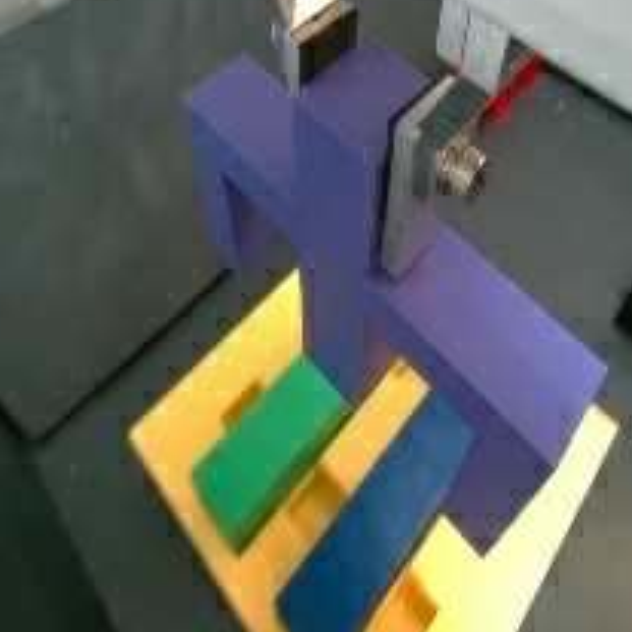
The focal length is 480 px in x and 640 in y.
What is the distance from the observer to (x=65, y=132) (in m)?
0.372

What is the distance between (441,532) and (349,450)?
66 millimetres

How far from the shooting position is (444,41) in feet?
0.353

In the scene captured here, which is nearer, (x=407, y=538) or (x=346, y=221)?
(x=346, y=221)

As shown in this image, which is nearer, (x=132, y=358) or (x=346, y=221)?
(x=346, y=221)

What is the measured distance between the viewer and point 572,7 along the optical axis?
0.062m

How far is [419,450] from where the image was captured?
27.9 centimetres

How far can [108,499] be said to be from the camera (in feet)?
1.161

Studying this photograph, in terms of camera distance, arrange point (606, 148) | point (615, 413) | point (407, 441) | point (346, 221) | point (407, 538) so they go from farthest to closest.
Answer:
point (606, 148) → point (615, 413) → point (407, 441) → point (407, 538) → point (346, 221)

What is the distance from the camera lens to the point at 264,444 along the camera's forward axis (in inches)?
11.14

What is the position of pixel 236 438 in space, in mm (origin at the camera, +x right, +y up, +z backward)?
(-47, -54, -285)

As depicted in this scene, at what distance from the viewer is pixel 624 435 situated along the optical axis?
0.367 metres

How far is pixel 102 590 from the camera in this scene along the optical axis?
32.5 centimetres

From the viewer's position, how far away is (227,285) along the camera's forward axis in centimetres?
44.4

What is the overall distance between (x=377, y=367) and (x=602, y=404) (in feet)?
0.935

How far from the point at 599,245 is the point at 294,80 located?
1.421 ft

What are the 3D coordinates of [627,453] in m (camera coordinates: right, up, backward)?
(0.240, -0.079, -0.361)

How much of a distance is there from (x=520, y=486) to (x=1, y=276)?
36.6 centimetres

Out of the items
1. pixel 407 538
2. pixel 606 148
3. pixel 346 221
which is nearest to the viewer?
pixel 346 221

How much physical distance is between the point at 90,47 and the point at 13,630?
1.021 ft

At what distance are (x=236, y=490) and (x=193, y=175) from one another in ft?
0.770

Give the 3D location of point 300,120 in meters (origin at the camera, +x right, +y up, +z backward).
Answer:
(-0.004, 0.041, -0.131)
